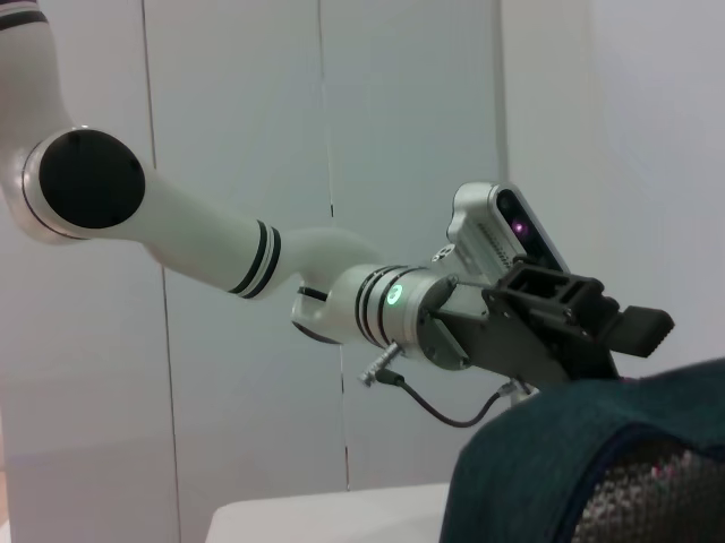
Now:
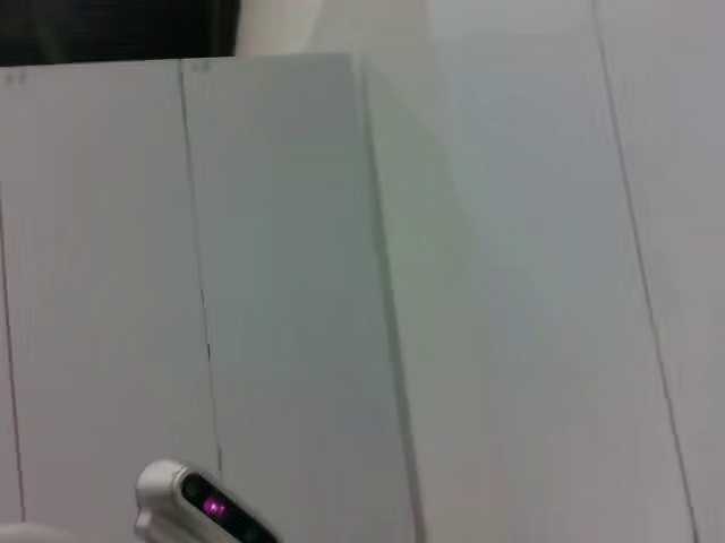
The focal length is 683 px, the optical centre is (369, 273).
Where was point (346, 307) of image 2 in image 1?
[461, 157]
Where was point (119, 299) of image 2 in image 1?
[254, 139]
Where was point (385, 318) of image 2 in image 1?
[499, 170]
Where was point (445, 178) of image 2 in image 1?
[585, 18]
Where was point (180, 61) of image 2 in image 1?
out of view
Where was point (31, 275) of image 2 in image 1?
[176, 112]
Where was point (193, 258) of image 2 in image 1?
[320, 103]
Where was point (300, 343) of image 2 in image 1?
[417, 190]
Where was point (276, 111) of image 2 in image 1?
out of view
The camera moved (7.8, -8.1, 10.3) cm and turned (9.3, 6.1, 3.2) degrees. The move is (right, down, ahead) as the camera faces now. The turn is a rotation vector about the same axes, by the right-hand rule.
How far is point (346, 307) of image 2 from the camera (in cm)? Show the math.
Match in image 1: (461, 157)
Lens distortion: small
Corrected for the turn = (461, 157) rotated by (-9.3, -6.1, -3.2) degrees = (383, 267)
Shift in y = 267 - 307 = -40 px
Pixels from centre = 267 - 273 = -6 px
Depth = (focal length * move down - pixels from centre * move ahead) / shift = (683 * (-8.1) - (-6) * 10.3) / (-40) = (-5532.3 - (-61.8)) / (-40) = -5470.5 / (-40) = 136.8 cm
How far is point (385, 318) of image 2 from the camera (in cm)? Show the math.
Match in image 1: (499, 170)
Lens distortion: small
Corrected for the turn = (499, 170) rotated by (-9.3, -6.1, -3.2) degrees = (421, 277)
Shift in y = 277 - 318 = -41 px
Pixels from centre = 277 - 273 = 4 px
Depth = (focal length * move down - pixels from centre * move ahead) / shift = (683 * (-8.1) - 4 * 10.3) / (-41) = (-5532.3 - 41.2) / (-41) = -5573.5 / (-41) = 135.9 cm
